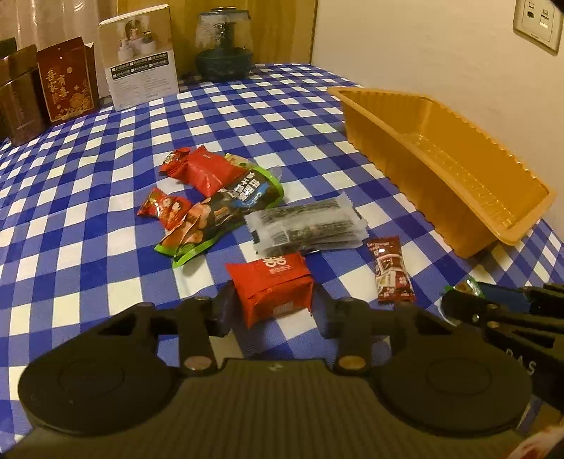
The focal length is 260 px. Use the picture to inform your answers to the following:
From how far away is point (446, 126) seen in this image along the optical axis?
326mm

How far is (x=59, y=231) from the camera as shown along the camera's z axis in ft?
0.65

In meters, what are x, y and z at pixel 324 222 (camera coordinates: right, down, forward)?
(0.036, 0.000, 0.191)

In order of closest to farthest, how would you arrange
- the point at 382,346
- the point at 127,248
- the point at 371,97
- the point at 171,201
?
the point at 382,346 < the point at 127,248 < the point at 171,201 < the point at 371,97

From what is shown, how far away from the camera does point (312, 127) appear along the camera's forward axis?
354 millimetres

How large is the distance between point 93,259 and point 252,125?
10.41 inches

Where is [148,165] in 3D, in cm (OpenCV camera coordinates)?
(-14.7, -6.7, 27.5)

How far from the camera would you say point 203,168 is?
230mm

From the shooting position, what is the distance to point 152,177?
26.0cm

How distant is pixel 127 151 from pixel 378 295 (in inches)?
12.94

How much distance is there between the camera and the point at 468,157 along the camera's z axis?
0.983ft

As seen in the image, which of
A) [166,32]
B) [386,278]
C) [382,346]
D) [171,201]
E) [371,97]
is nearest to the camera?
[382,346]

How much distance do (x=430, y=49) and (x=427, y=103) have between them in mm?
134

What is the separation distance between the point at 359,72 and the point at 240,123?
14.81 inches

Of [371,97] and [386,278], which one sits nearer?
[386,278]

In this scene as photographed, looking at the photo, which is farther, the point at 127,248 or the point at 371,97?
the point at 371,97

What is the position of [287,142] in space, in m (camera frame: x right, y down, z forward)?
(0.016, -0.101, 0.318)

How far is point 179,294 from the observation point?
0.17 metres

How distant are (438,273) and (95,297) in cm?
27.3

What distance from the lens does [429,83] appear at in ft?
1.26

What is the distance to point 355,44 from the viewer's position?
50.2 cm

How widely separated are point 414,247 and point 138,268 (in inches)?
8.97

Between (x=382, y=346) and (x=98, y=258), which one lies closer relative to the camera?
(x=382, y=346)
